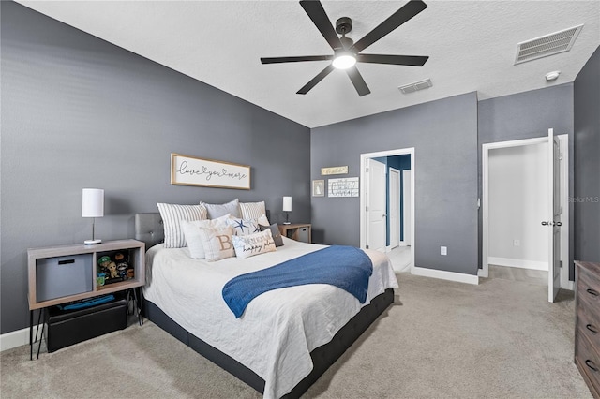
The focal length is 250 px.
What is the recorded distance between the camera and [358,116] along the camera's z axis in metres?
4.78

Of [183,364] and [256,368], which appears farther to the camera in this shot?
[183,364]

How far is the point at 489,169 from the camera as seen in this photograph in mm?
4840

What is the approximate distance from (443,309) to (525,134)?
297 cm

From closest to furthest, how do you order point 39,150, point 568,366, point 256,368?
point 256,368, point 568,366, point 39,150

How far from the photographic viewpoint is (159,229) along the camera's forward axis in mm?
2820

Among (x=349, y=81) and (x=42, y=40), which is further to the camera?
(x=349, y=81)

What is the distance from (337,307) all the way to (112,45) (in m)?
3.37

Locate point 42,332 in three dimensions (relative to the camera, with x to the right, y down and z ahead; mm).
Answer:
(-2182, 1125, 2100)

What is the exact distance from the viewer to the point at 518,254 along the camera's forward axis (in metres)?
4.62

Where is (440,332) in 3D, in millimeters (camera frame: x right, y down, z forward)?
(1279, 1211, 2260)

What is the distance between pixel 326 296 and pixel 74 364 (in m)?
1.92

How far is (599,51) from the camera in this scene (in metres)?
2.55

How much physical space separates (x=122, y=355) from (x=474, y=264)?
14.1 feet

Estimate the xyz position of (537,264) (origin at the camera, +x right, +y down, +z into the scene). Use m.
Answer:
(4.28, 1.17, 4.46)

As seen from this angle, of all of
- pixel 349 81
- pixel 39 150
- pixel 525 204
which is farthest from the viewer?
pixel 525 204

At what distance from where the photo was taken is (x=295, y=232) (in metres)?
4.45

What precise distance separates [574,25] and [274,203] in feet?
13.5

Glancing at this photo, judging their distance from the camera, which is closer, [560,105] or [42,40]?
[42,40]

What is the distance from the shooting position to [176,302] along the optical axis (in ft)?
6.59

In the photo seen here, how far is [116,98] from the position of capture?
8.58 feet

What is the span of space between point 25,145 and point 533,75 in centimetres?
561

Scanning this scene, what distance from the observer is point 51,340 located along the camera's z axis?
1.93 metres
